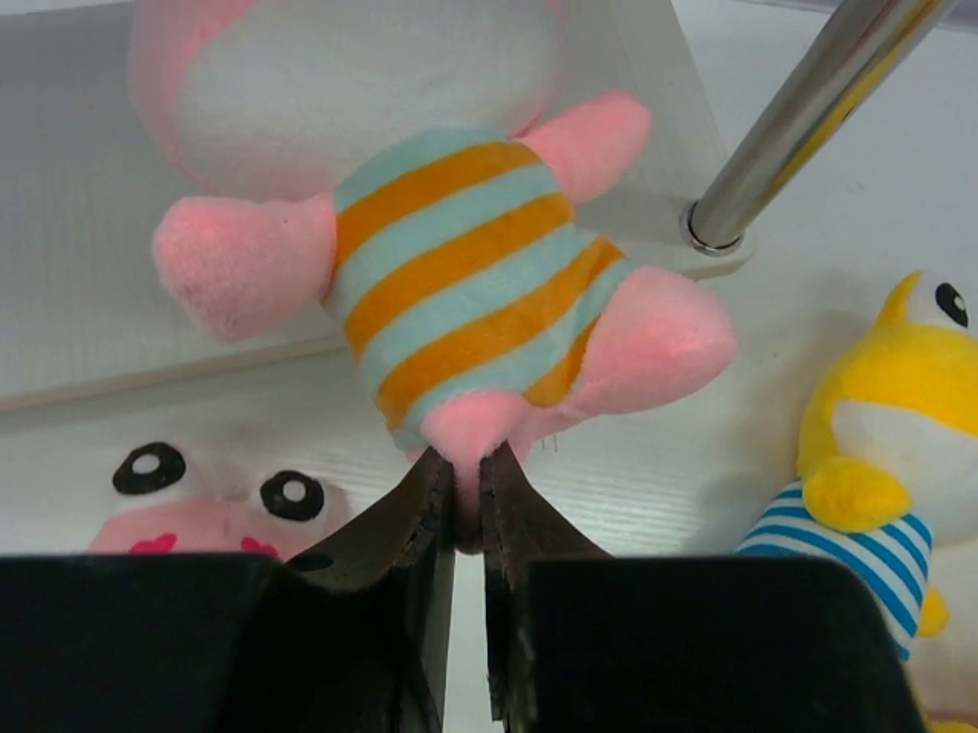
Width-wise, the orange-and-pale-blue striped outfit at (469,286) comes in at 6.3 cm.
